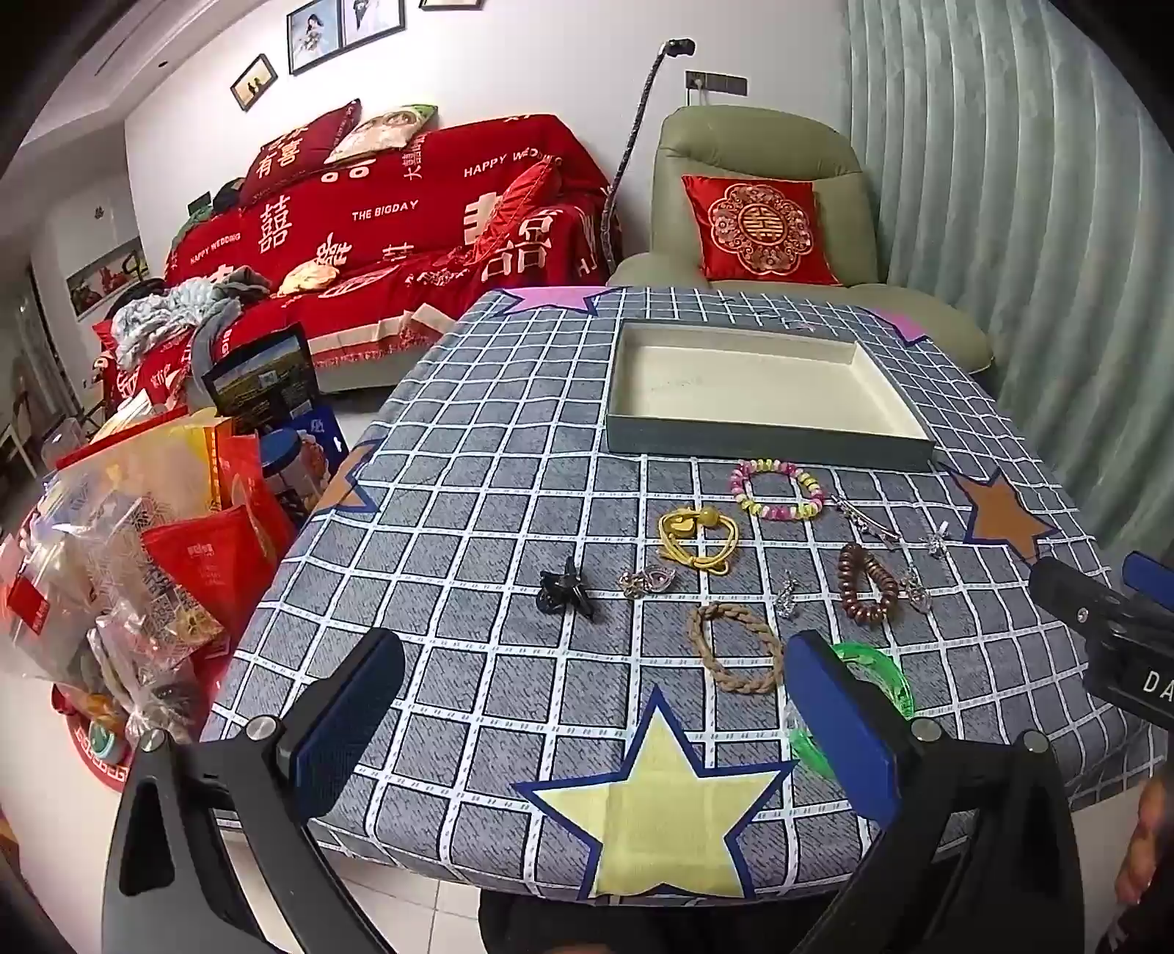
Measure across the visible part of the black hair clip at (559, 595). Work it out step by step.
Real size ≈ 2.9 cm
Endpoints: (536, 604), (583, 586)
Size in the image = √((583 − 536)² + (604 − 586)²) = 50 px
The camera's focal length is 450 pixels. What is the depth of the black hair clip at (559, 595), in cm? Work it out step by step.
Distance = focal length × real size ÷ size in the image = 450 × 2.9 ÷ 50 = 26.1 cm
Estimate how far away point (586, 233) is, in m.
1.025
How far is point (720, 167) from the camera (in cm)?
113.8
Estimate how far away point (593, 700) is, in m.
0.218
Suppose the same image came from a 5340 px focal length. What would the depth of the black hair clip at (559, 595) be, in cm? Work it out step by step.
Distance = focal length × real size ÷ size in the image = 5340 × 2.9 ÷ 50 = 309.7 cm
